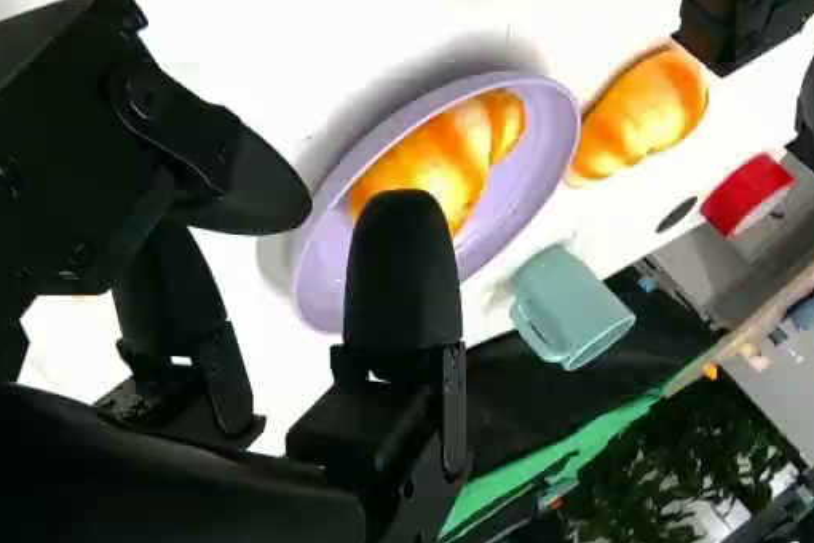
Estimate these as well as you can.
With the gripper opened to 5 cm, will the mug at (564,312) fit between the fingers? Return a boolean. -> False
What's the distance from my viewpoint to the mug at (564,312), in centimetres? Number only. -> 54.5
